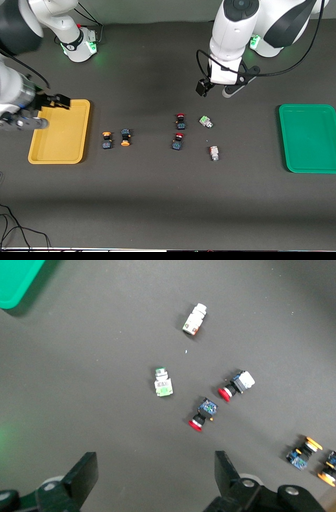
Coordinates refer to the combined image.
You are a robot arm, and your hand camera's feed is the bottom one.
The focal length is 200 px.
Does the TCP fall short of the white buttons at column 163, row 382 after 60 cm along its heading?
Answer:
No
